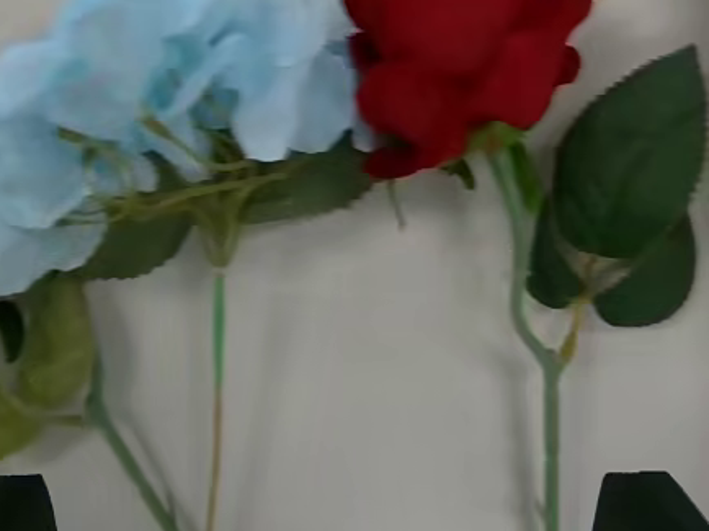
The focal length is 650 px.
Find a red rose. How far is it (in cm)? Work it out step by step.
Pixel: (435, 48)
Edges: (362, 75), (584, 19)
Size in the image = sqrt((584 - 362)^2 + (75 - 19)^2) = 229 px
Actual size ≈ 6.6 cm
Depth = focal length * actual size / size in the image = 650 * 6.6 / 229 = 18.7 cm
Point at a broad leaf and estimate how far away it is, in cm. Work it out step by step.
Pixel: (639, 157)
Edges: (629, 77), (629, 257)
Size in the image = 257 - 77 = 180 px
Actual size ≈ 5.9 cm
Depth = focal length * actual size / size in the image = 650 * 5.9 / 180 = 21.3 cm
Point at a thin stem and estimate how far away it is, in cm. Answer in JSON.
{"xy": [219, 309], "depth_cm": 25.9}
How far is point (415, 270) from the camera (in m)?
0.254
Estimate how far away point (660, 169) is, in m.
0.201
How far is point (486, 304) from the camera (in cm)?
24.8
